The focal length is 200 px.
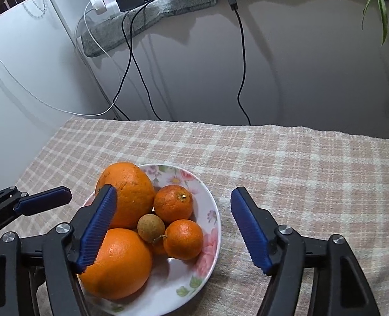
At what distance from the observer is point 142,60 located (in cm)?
45.0

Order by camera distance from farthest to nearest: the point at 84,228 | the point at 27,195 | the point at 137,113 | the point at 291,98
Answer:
the point at 137,113, the point at 291,98, the point at 27,195, the point at 84,228

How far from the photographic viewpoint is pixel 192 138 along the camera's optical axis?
30.6cm

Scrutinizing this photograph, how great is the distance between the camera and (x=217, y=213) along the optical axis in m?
0.180

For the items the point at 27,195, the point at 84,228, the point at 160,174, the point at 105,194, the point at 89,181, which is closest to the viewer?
the point at 84,228

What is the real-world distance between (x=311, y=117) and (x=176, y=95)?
13.50 inches

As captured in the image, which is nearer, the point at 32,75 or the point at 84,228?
the point at 84,228

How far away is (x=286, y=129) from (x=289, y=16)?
0.643 feet

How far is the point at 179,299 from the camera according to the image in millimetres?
138

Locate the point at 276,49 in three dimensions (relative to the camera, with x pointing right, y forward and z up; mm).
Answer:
(157, 310, 193)

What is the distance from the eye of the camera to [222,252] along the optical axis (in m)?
0.185

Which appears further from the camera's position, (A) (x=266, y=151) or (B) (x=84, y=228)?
(A) (x=266, y=151)

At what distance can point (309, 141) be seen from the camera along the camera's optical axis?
0.237 m

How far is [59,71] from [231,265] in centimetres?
62.3

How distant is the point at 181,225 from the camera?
0.165 m

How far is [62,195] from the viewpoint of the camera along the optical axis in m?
0.155

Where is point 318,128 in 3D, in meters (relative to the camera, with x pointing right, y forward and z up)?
(0.291, 0.399, 0.059)

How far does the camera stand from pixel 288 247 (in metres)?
0.070

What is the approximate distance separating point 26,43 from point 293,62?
65.2cm

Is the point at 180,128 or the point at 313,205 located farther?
the point at 180,128

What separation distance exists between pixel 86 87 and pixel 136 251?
1.923 ft

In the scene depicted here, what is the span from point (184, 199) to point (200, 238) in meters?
0.042

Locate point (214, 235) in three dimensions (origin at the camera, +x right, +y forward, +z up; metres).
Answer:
(0.019, 0.169, -0.069)
